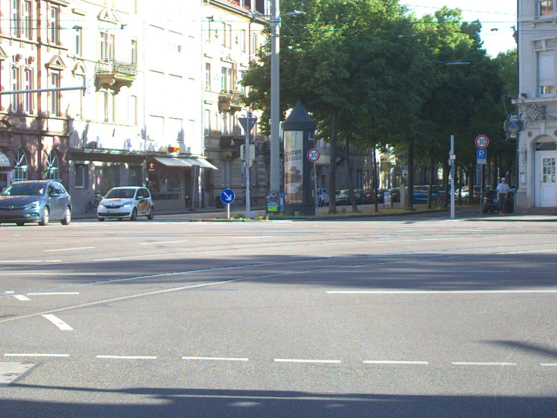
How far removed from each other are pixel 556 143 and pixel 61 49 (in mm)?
28585

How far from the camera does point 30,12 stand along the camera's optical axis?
71.5 metres

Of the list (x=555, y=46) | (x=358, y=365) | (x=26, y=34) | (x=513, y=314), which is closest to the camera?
(x=358, y=365)

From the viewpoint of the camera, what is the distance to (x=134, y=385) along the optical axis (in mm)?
9615

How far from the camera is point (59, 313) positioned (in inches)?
564

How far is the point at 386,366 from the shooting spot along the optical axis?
10.8 metres

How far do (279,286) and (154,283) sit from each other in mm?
1690

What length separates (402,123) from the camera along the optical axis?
262ft

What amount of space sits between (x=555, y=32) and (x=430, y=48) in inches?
434

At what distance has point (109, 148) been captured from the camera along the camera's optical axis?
77.9 metres

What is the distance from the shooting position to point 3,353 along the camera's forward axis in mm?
11149

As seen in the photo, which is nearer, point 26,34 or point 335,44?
point 335,44

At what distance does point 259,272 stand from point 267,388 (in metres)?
10.3

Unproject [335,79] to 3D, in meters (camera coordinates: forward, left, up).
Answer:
(67.44, -2.75, 6.27)

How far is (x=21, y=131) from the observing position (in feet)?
229

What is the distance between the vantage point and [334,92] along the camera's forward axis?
229 feet

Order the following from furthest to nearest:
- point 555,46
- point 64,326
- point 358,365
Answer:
point 555,46, point 64,326, point 358,365

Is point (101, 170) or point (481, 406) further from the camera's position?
point (101, 170)

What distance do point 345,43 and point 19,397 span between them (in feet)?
197

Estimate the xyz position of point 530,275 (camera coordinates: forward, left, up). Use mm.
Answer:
(19901, -3620, -946)

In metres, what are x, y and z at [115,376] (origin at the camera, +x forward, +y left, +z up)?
(9.93, 1.17, -1.19)

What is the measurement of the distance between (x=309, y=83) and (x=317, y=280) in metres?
50.2

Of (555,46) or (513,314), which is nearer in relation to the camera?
(513,314)
